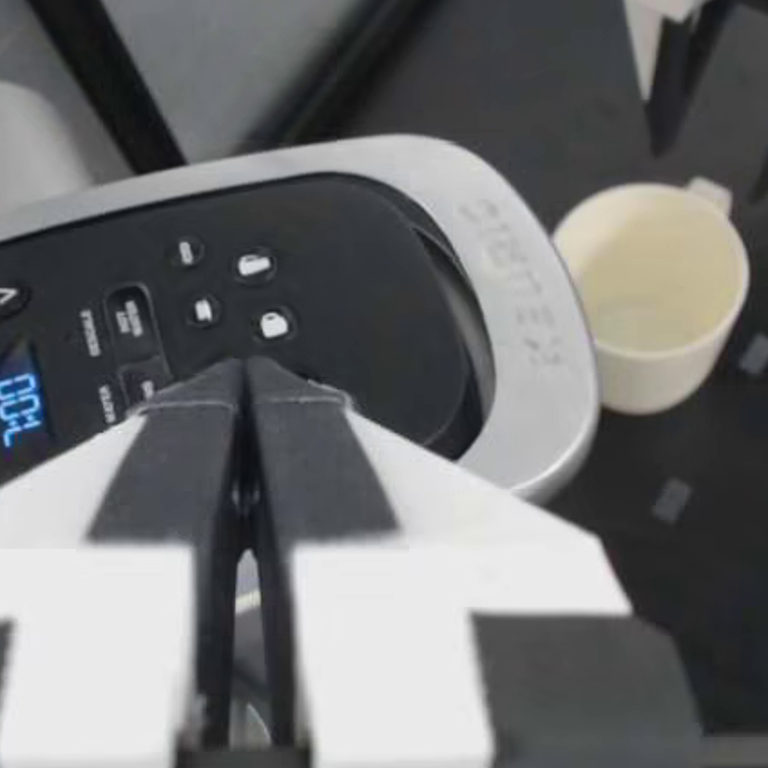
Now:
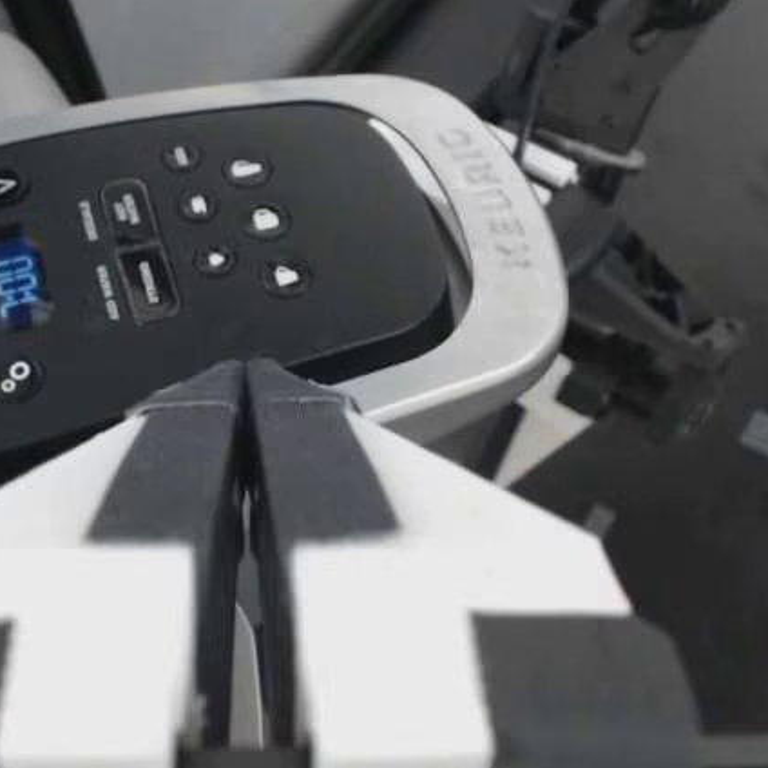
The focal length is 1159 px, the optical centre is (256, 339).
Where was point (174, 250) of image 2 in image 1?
[178, 365]
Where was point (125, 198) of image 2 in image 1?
[128, 305]
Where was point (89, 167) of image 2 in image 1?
[91, 269]
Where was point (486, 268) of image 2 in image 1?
[512, 367]
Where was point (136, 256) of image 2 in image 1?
[139, 374]
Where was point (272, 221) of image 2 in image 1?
[281, 327]
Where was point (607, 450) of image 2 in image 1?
[681, 424]
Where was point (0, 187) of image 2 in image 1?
[1, 297]
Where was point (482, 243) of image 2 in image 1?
[508, 337]
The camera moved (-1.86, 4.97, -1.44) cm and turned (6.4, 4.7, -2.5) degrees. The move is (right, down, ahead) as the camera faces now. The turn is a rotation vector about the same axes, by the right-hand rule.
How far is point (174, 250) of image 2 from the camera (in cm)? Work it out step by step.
Same point in image 1: (178, 365)
Lens distortion: small
Without the rotation = (178, 365) rotated by (-6.4, -4.7, 2.5) degrees = (77, 491)
Parallax in y = 491 − 250 = 241 px
Pixels from centre = 491 − 339 = 152 px
Depth = (focal length × move down − pixels from centre × move ahead) / parallax = (1159 × 4.97 − 152 × (-1.44)) / 241 = (5760.23 − (-218.88)) / 241 = 5979.11 / 241 = 24.8 cm
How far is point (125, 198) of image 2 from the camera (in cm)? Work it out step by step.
Same point in image 1: (128, 305)
Lens distortion: small
Without the rotation = (128, 305) rotated by (-6.4, -4.7, 2.5) degrees = (29, 427)
Parallax in y = 427 − 198 = 229 px
Pixels from centre = 427 − 339 = 88 px
Depth = (focal length × move down − pixels from centre × move ahead) / parallax = (1159 × 4.97 − 88 × (-1.44)) / 229 = (5760.23 − (-126.72)) / 229 = 5886.95 / 229 = 25.7 cm
